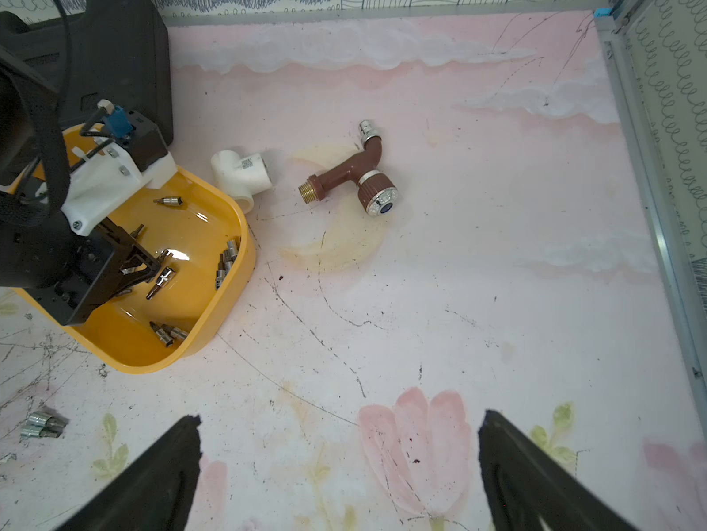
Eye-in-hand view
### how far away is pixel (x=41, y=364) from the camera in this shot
293 mm

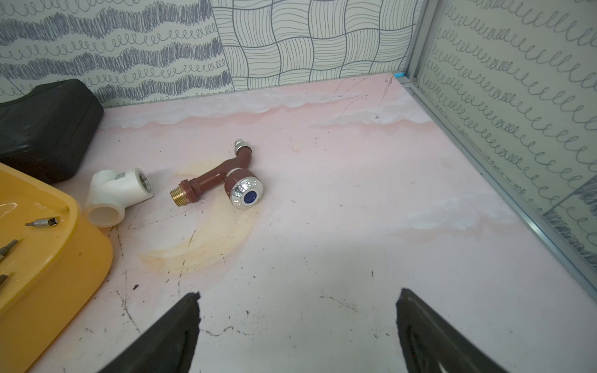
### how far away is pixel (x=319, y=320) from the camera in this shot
172 mm

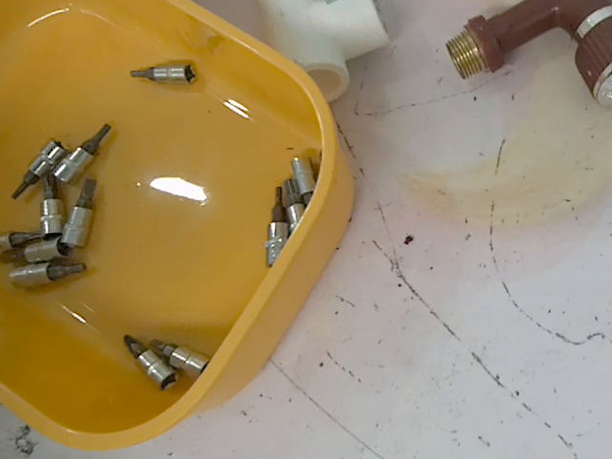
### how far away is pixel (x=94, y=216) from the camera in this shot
381 mm

